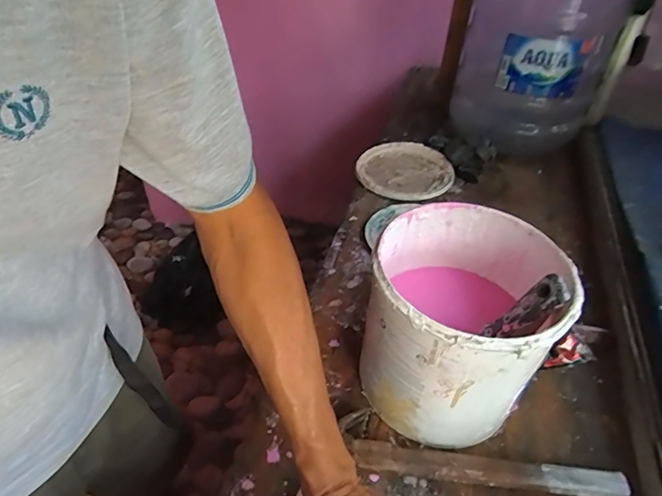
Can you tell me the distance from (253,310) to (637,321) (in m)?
0.482

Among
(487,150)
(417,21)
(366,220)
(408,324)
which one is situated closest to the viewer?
(408,324)

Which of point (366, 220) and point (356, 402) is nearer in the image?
point (356, 402)

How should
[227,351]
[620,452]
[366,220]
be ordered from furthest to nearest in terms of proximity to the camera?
1. [227,351]
2. [366,220]
3. [620,452]

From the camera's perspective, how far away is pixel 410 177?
836mm

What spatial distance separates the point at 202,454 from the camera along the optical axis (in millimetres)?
1168

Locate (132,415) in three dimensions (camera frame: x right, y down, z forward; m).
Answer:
(-0.226, 0.190, 0.500)

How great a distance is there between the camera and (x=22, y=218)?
0.739 ft

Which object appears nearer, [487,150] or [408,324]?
[408,324]

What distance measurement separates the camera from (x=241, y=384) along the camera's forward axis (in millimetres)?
1321

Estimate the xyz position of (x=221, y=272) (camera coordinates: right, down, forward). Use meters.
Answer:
(-0.087, 0.019, 0.350)

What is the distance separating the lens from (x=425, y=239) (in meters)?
0.494

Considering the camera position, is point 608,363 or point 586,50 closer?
point 608,363

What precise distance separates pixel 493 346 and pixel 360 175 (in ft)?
1.815

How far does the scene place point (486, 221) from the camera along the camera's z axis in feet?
1.547

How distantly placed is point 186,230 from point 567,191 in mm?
1490

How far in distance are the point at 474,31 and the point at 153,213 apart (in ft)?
4.933

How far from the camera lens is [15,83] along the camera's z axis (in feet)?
0.599

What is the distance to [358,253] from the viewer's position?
26.87 inches

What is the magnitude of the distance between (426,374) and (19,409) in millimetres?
300

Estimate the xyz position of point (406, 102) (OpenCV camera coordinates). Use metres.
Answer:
(0.203, -0.388, 1.187)

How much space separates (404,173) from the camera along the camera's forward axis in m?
0.847

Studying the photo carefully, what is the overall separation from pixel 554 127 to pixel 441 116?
0.248 meters
